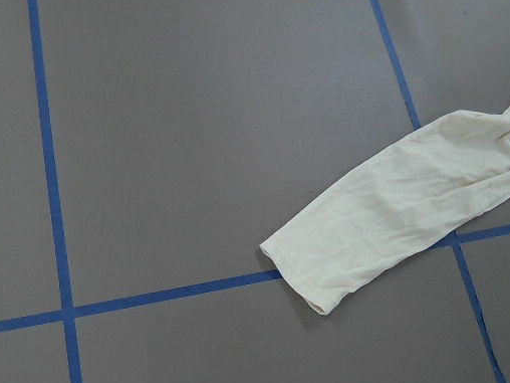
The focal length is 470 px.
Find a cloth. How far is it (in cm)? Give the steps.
Location: (450, 171)
Edge pixels: (407, 135), (462, 222)
Span in the image = √((462 − 407)² + (222 − 135)²) = 103 px
Physical span ≈ 11.3 cm
Distance = focal length × physical span ÷ span in the image = 470 × 11.3 ÷ 103 = 51.6 cm
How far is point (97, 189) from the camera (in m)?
0.459
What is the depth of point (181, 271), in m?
0.450
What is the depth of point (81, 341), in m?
0.420
